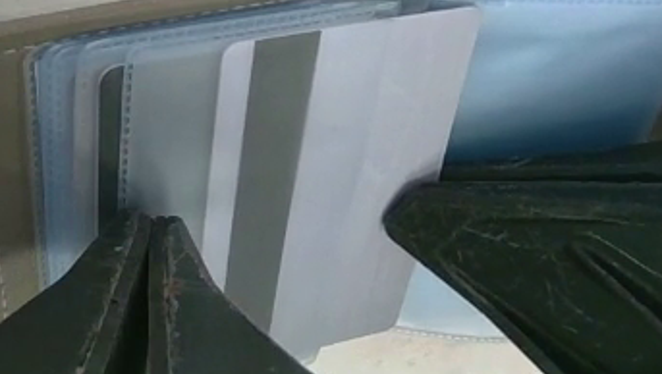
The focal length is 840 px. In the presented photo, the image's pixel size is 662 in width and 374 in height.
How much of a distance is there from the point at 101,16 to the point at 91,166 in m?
0.027

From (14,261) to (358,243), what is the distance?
7.3 centimetres

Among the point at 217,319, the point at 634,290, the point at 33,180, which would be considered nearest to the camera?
the point at 217,319

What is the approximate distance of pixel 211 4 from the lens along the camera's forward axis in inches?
5.42

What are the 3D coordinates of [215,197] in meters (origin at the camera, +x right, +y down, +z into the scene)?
(-0.022, 0.002, 0.155)

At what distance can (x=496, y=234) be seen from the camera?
0.177 m

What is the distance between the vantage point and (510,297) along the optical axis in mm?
183

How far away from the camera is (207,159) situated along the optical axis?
0.149 metres

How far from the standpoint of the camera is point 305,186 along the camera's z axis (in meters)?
0.165

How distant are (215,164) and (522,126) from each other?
0.071 meters

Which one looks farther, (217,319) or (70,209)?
(70,209)

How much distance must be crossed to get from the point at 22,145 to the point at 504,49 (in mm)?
95

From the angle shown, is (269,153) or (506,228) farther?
(506,228)

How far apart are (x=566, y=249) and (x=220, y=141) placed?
7.3 centimetres

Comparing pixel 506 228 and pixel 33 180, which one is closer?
pixel 33 180

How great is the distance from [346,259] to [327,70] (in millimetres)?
50

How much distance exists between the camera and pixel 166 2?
0.435 ft

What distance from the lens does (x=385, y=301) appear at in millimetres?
202

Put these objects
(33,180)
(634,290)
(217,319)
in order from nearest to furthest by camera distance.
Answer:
(217,319) → (33,180) → (634,290)

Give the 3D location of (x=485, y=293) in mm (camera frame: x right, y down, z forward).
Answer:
(31, 22, 184)

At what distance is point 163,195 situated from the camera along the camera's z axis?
0.489 feet

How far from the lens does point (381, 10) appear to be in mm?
153

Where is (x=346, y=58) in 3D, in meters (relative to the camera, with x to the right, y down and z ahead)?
(0.002, -0.023, 0.152)
